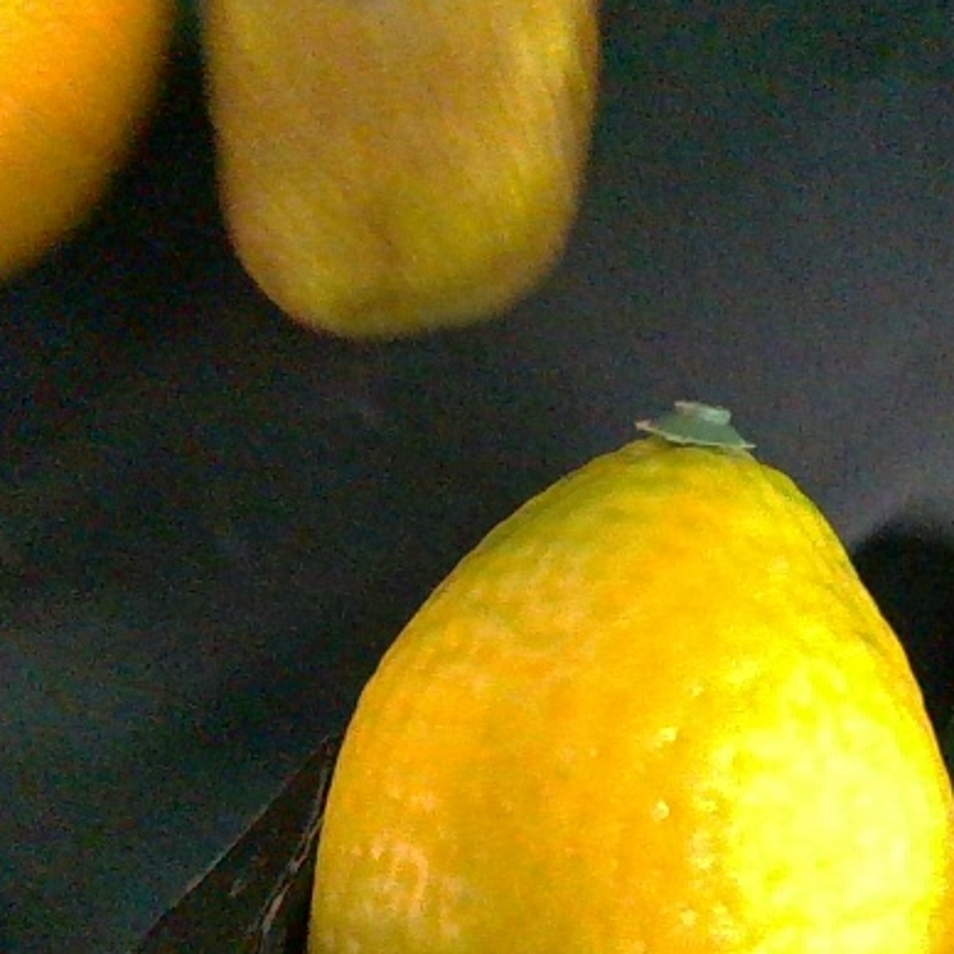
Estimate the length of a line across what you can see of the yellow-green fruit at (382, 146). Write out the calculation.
True size ~ 5.5 cm
Edges: (217, 146), (588, 146)
Size in pixels = 588 - 217 = 371 px
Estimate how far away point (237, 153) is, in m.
0.13
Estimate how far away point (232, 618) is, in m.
0.17
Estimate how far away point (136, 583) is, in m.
0.17
